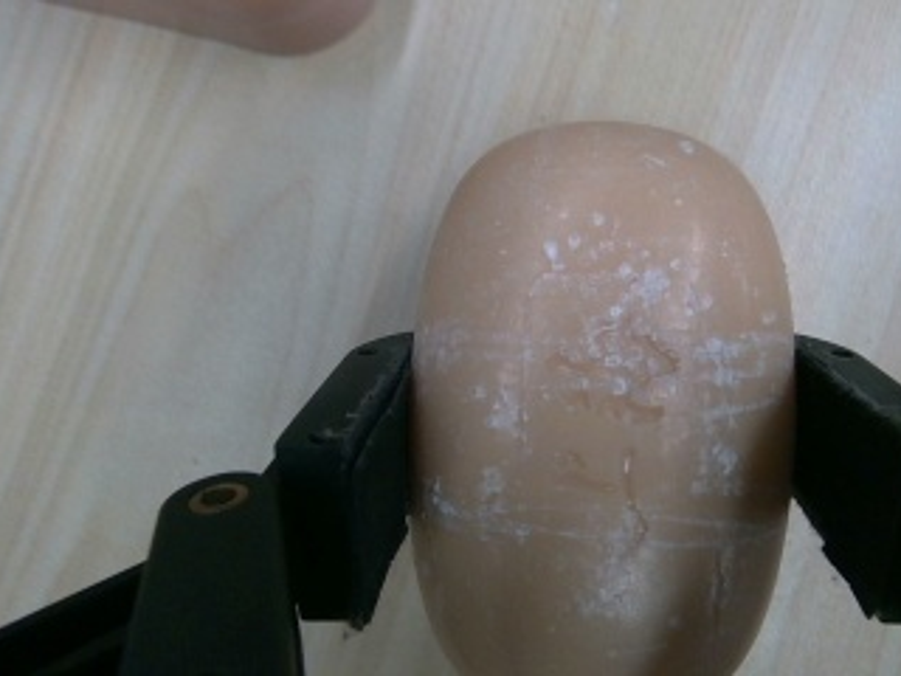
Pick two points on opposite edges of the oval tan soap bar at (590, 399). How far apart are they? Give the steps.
Actual span ~ 5.0 cm
Edges: (415, 399), (792, 399)
Span in pixels = 792 - 415 = 377 px
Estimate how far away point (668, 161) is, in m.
0.08
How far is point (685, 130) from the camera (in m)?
0.13
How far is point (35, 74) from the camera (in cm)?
12.9
